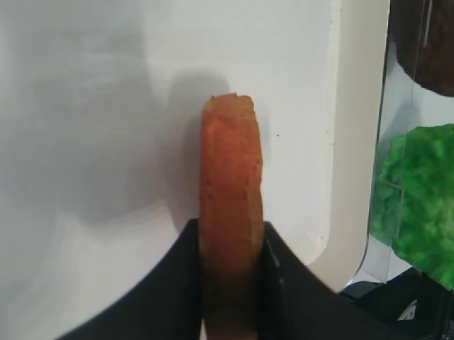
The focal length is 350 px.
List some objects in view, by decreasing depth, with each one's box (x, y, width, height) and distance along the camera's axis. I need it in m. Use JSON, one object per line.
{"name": "green leafy vegetable", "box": [371, 125, 83, 164], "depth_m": 0.249}
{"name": "dark brown object", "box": [390, 0, 64, 96], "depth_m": 0.198}
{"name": "white plastic tray", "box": [0, 0, 388, 340], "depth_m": 0.139}
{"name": "dark brown object", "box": [199, 94, 64, 246], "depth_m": 0.090}

